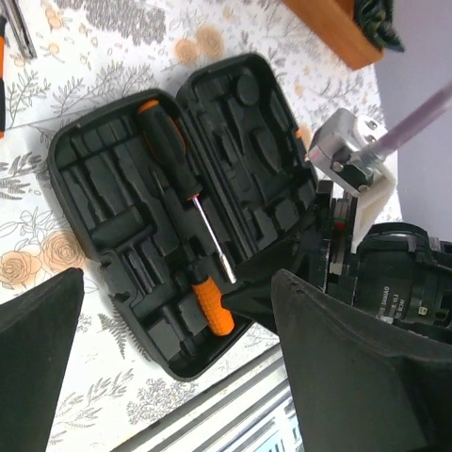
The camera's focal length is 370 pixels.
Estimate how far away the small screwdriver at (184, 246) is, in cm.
36.3
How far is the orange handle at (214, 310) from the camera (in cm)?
38.3
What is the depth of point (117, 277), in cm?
29.7
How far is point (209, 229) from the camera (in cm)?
36.9
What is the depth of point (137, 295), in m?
0.312
